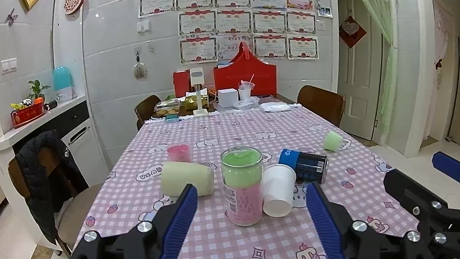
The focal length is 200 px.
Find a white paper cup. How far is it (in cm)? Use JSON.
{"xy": [277, 190], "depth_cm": 35.3}
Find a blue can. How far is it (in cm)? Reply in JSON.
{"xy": [303, 163], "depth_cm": 43.6}
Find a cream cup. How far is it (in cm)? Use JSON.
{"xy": [188, 178], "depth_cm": 38.6}
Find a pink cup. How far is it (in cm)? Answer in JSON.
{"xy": [178, 152], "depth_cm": 47.3}
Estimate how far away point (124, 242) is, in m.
0.063
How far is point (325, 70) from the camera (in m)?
1.614
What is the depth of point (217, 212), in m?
0.376
